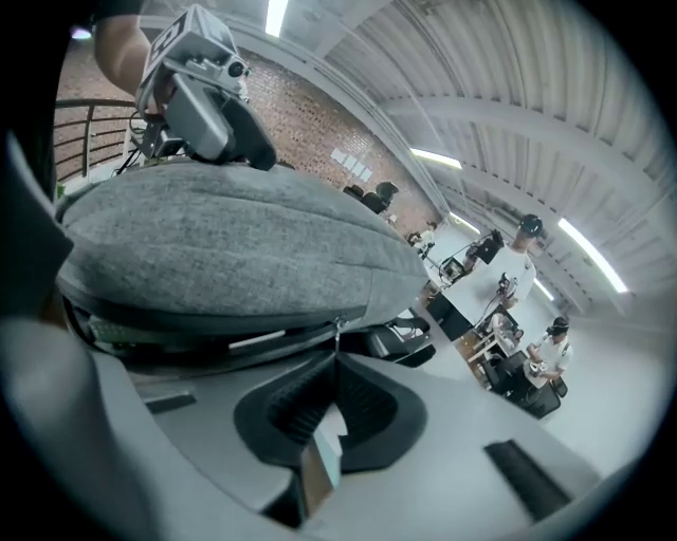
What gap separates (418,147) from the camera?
3117mm

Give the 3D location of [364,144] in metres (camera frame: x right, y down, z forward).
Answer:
(0.624, -2.831, 3.052)

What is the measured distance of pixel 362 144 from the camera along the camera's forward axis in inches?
119.58

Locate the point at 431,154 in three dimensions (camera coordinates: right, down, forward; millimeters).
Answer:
(1696, -2056, 2262)

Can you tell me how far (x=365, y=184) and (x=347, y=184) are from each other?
0.502 meters

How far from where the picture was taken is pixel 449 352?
0.546 m

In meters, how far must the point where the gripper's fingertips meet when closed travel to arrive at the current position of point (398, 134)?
4.039

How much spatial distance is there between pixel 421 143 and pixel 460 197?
6.392 ft

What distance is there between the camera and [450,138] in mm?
2128

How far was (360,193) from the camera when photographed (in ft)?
10.992

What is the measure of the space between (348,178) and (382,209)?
2.397 metres

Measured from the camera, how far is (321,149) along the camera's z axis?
286.3cm

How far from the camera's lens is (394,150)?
10.687ft

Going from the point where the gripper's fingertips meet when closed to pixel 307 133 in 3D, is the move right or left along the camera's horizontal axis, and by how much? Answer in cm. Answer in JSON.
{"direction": "left", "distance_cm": 57.4}

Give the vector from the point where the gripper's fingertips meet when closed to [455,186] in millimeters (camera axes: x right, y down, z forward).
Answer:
(3235, -2296, 3362)

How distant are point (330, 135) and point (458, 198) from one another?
3921 millimetres

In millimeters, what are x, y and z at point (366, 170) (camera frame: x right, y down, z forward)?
(727, -2410, 3518)

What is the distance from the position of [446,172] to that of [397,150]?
136.5 centimetres

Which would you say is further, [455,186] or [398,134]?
[455,186]

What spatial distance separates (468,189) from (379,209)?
3.550 meters

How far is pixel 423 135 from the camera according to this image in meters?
2.560

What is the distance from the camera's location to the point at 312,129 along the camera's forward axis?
99.15 inches
